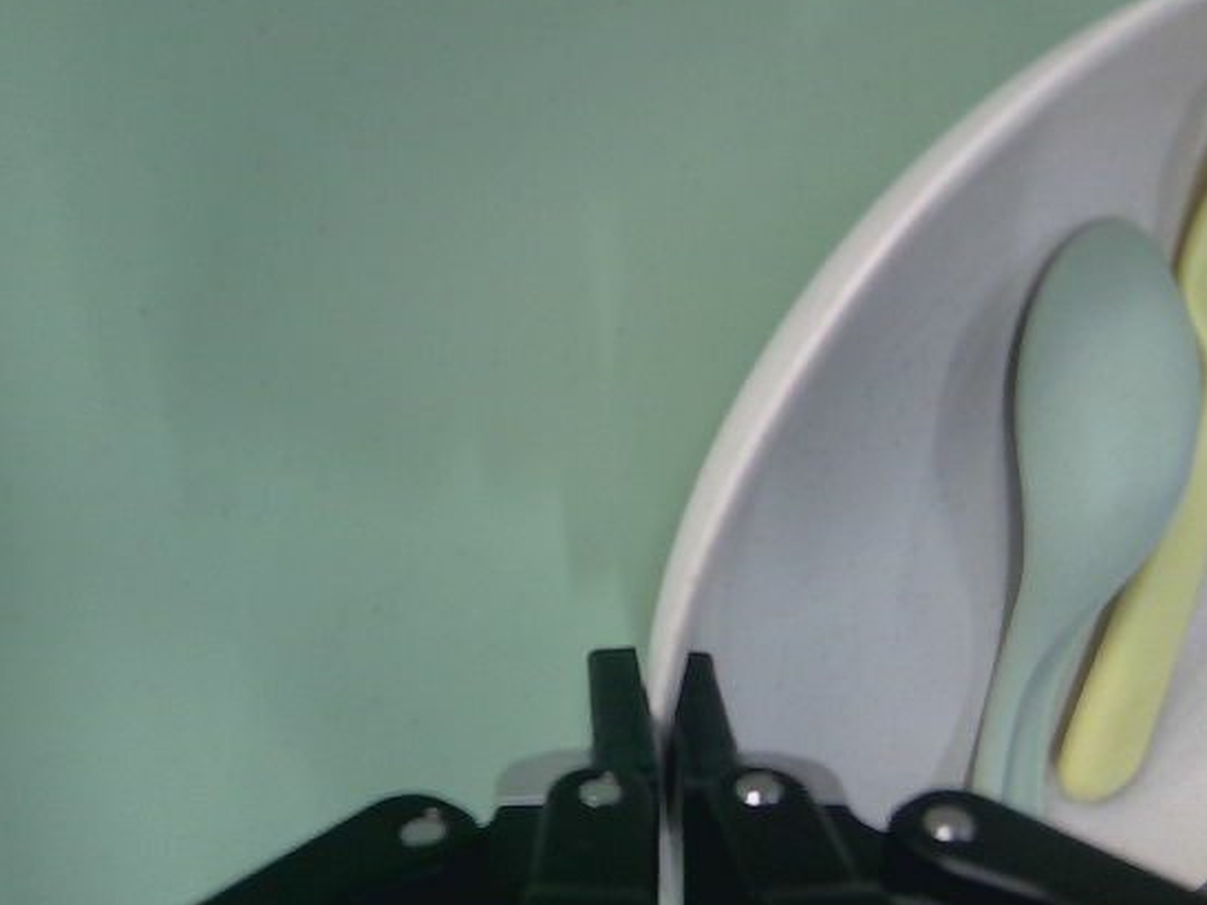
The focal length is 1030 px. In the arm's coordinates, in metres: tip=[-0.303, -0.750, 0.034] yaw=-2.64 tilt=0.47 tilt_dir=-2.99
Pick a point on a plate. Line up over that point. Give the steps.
Plate: at (841, 566)
Spot straight below the gripper: (575, 630)
Gap right in the image ≈ 0.046 m
Gap up in the image ≈ 0.009 m
Image right, in the arm's axes = (cos(yaw), sin(yaw)) = (cos(-2.64), sin(-2.64)) = (-0.877, -0.481)
Image up, in the arm's axes = (-sin(yaw), cos(yaw)) = (0.481, -0.877)
Move = gap right · image right + gap up · image up = 0.046 · (-0.877, -0.481) + 0.009 · (0.481, -0.877) = (-0.036, -0.030) m
Target = tip + move = (-0.303, -0.750) + (-0.036, -0.030) = (-0.339, -0.780) m
Length of the move = √((-0.036)² + (-0.030)²) = 0.047 m
Lined up already (within 0.02 m)? 0.047 ≥ 0.02, so no
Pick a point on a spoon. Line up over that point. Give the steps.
Spoon: at (1106, 396)
Spot straight below the gripper: (575, 630)
Gap right in the image ≈ 0.092 m
Gap up in the image ≈ 0.037 m
Image right, in the arm's axes = (cos(yaw), sin(yaw)) = (cos(-2.64), sin(-2.64)) = (-0.877, -0.481)
Image up, in the arm's axes = (-sin(yaw), cos(yaw)) = (0.481, -0.877)
Move = gap right · image right + gap up · image up = 0.092 · (-0.877, -0.481) + 0.037 · (0.481, -0.877) = (-0.063, -0.077) m
Target = tip + move = (-0.303, -0.750) + (-0.063, -0.077) = (-0.366, -0.827) m
Length of the move = √((-0.063)² + (-0.077)²) = 0.099 m
Lined up already (within 0.02 m)? 0.099 ≥ 0.02, so no
